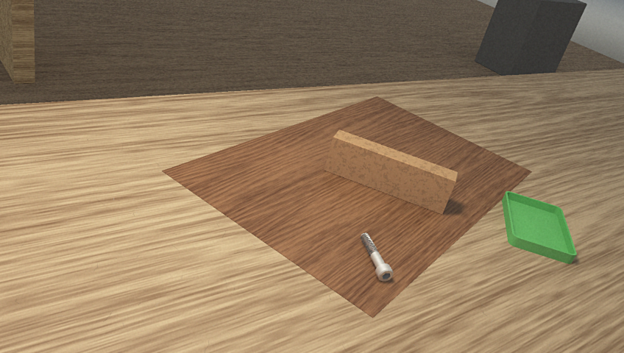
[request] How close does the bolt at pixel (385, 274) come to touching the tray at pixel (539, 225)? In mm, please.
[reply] 148 mm
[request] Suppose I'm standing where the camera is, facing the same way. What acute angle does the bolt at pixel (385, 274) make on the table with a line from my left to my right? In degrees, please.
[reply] 74°
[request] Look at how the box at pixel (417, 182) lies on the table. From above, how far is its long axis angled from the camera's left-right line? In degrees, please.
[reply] 19°
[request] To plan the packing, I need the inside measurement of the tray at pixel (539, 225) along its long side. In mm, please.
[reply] 87 mm
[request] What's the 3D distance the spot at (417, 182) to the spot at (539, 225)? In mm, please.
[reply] 138 mm
